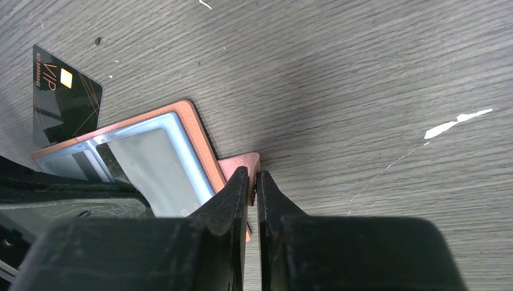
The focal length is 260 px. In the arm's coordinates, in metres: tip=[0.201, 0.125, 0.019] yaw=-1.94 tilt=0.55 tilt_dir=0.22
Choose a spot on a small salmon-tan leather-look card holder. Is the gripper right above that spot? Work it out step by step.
Small salmon-tan leather-look card holder: at (154, 160)
Spot straight below the gripper: (258, 168)
Offset right in the picture ≈ -0.069 m
Offset up in the picture ≈ -0.003 m
Picture right, in the arm's axes = (cos(yaw), sin(yaw)) = (cos(-1.94), sin(-1.94)) = (-0.361, -0.933)
Picture up, in the arm's axes = (-sin(yaw), cos(yaw)) = (0.933, -0.361)
Move = offset right × picture right + offset up × picture up = -0.069 × (-0.361, -0.933) + (-0.003) × (0.933, -0.361) = (0.022, 0.065) m
New position = tip + move = (0.201, 0.125) + (0.022, 0.065) = (0.223, 0.190) m
Distance to move = √(0.022² + 0.065²) = 0.069 m
Lined up (within 0.02 m)? 0.069 ≥ 0.02, so no
